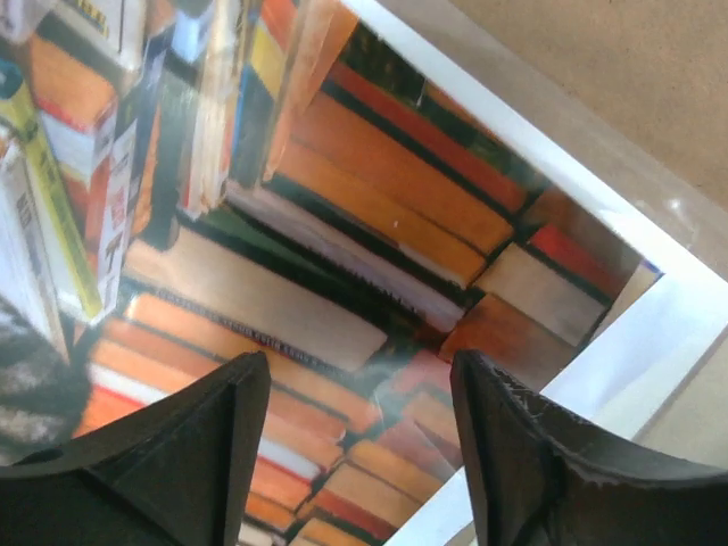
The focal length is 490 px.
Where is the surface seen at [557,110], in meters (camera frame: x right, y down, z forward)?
(0.056, -0.047, 0.139)

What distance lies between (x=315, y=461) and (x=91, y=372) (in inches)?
3.02

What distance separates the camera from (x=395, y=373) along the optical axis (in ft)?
0.527

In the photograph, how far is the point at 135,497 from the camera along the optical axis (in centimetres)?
7.3

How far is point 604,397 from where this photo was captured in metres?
0.172

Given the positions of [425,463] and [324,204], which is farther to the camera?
[425,463]

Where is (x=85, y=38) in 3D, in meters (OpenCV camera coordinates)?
(-0.069, -0.058, 0.123)

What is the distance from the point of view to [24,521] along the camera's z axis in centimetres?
5.1

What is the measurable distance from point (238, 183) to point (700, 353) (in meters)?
0.170

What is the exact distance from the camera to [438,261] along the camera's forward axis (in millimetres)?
149

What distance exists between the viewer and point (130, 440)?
0.080m

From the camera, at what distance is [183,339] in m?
0.151

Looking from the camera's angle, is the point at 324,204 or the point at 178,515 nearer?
the point at 178,515

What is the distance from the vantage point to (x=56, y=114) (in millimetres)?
128

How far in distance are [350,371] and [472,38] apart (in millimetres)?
105

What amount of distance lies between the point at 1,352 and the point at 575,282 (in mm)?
177

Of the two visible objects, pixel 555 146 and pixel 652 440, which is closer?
pixel 555 146

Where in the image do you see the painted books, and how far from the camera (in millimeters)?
(328,332), 154 millimeters
